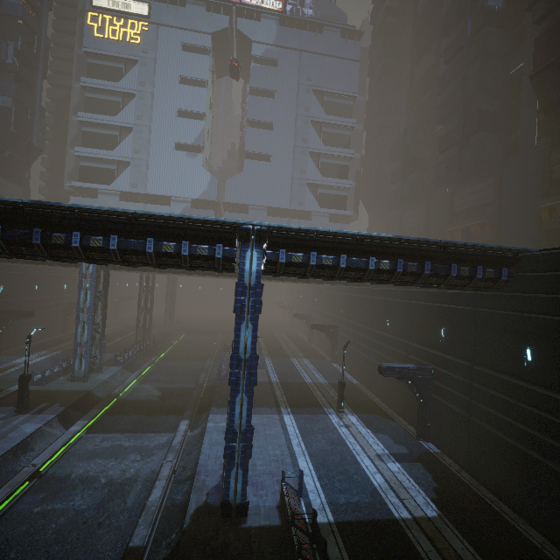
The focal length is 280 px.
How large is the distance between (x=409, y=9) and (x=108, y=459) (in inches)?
3152

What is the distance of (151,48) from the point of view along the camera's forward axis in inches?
1950

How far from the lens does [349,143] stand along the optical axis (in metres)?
55.2

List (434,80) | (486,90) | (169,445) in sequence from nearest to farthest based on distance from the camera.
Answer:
(169,445) → (486,90) → (434,80)

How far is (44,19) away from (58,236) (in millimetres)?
62602

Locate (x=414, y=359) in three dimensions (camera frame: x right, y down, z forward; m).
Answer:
(9.89, 5.83, 20.61)

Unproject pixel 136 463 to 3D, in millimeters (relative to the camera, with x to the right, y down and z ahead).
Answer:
(-8239, 10557, 16125)

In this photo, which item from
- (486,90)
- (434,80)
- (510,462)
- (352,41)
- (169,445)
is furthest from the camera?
(352,41)

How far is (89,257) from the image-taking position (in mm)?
11305

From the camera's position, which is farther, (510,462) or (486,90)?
(486,90)

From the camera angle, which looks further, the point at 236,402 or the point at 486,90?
the point at 486,90

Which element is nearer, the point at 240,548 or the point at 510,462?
the point at 240,548

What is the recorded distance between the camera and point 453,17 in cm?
3569

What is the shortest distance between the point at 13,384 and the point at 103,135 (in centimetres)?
4340

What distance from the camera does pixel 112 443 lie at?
17875 millimetres

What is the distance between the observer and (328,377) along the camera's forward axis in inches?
1197

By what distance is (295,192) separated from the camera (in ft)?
174

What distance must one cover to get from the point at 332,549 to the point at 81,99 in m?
69.8

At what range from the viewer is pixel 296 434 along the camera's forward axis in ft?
60.1

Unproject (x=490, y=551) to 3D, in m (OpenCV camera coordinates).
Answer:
(8.09, 10.45, 10.77)

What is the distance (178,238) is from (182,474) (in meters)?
12.8

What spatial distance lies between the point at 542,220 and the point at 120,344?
165 ft

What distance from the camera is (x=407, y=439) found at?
1859cm
